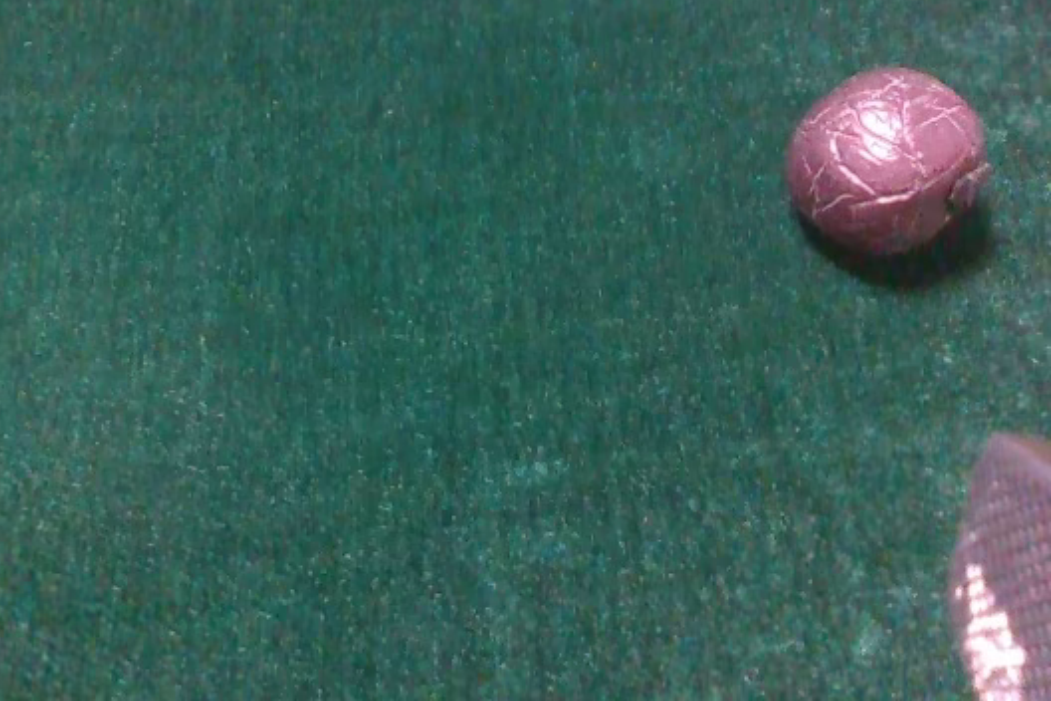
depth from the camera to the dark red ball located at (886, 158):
378 mm.
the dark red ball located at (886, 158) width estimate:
60 mm.
